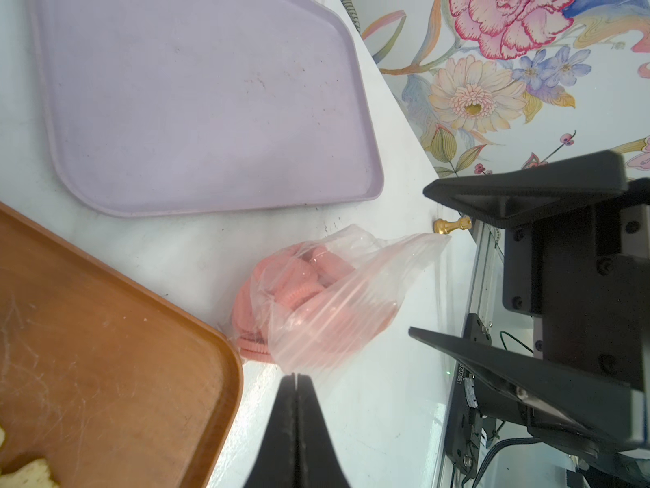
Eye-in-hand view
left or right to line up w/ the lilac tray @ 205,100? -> Looks like left.
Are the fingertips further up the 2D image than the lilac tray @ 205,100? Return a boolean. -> False.
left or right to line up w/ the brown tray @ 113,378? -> Looks like left.
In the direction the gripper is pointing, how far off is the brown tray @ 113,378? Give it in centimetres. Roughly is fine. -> Around 4 cm to go.
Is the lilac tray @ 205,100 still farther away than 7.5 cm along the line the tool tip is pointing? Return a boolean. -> true
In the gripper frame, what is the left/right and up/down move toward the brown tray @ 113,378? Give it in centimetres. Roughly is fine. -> You'd move 10 cm left and 5 cm down.
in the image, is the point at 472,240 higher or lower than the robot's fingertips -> In the image, the point at 472,240 appears higher than the robot's fingertips.
